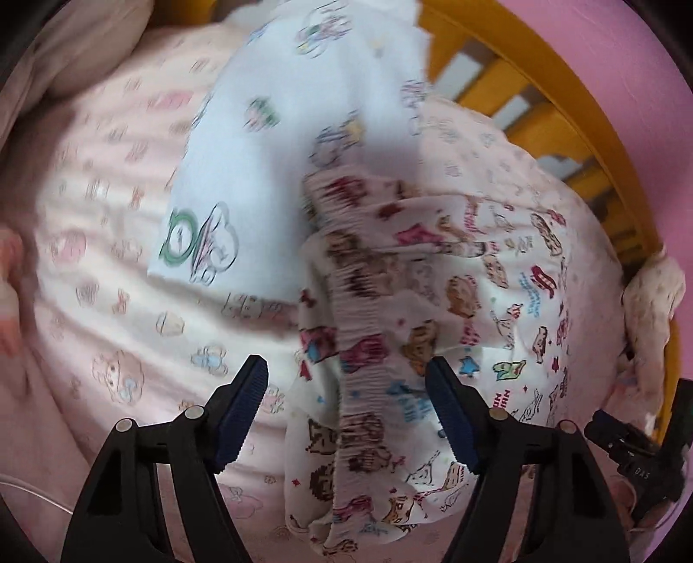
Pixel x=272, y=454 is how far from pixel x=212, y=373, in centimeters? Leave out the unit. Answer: 6.7
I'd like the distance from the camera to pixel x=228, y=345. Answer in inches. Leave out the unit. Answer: 6.2
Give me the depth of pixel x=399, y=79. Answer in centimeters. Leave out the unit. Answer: 14.6
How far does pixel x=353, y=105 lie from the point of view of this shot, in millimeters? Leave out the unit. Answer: 143
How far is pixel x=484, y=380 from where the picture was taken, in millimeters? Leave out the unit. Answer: 151
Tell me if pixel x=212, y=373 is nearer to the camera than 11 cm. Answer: no
